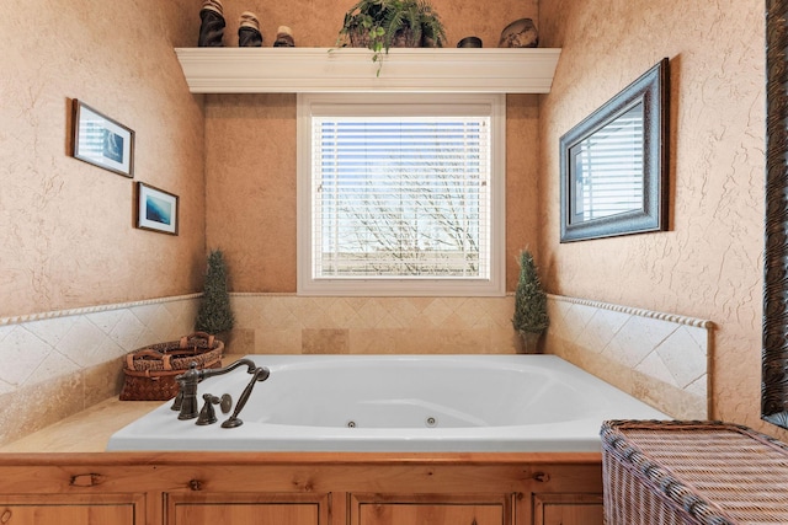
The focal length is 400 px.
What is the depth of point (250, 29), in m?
2.291
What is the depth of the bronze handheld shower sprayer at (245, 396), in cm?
130.1
